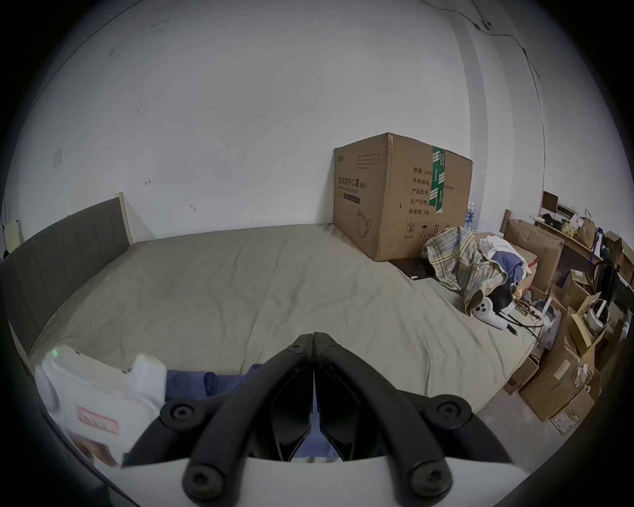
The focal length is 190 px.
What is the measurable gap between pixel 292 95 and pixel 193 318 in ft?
4.03

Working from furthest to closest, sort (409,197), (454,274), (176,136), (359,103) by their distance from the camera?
1. (359,103)
2. (176,136)
3. (409,197)
4. (454,274)

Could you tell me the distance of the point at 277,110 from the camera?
894 millimetres

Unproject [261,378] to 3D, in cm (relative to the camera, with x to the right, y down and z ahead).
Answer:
(-2.2, 4.9, 6.2)

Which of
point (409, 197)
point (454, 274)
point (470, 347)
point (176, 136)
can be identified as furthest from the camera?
point (176, 136)

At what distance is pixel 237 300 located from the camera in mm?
486

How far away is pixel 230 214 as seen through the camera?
1090mm

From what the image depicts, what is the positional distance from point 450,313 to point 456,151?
5.388 ft

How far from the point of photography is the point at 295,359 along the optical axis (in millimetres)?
76

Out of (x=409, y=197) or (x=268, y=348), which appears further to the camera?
(x=409, y=197)

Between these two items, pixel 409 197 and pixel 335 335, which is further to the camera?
pixel 409 197

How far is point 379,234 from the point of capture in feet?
2.28

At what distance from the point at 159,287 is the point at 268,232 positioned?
2.173ft

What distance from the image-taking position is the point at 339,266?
2.255 ft

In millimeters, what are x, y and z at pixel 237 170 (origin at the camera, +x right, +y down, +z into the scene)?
(-482, -502, 996)

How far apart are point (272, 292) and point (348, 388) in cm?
49.0

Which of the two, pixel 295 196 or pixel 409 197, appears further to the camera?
pixel 295 196

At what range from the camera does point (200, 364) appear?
287 mm

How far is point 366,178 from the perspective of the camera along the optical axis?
29.50 inches

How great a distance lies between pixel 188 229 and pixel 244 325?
99.6cm

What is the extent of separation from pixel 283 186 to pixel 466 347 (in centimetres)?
116.4

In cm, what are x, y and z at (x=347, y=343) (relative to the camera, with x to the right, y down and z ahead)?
(6.5, 19.1, 36.9)

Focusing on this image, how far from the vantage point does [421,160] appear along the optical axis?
0.59 meters
